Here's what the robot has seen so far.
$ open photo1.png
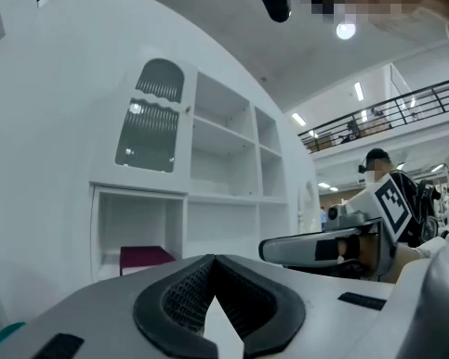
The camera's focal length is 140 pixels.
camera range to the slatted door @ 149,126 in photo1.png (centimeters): 41.1
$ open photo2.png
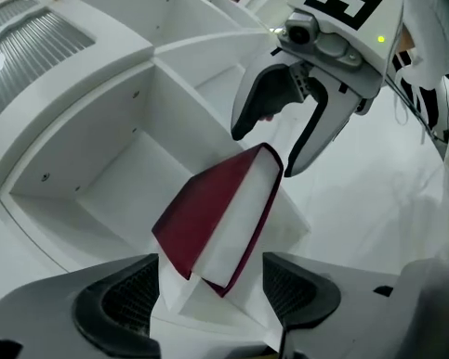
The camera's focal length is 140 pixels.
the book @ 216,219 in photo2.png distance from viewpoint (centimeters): 11.4
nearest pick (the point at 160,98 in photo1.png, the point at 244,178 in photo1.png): point at 160,98 in photo1.png
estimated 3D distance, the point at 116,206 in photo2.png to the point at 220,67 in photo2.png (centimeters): 72.3
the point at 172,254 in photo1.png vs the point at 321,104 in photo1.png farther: point at 321,104 in photo1.png
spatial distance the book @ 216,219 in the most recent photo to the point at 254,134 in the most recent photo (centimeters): 59.0
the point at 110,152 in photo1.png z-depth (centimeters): 31.7
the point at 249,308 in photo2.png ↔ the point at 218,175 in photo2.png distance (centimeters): 34.5
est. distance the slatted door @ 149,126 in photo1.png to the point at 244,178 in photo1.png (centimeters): 55.2
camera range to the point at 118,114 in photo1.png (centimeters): 34.6
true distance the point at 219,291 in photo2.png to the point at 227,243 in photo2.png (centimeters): 4.4
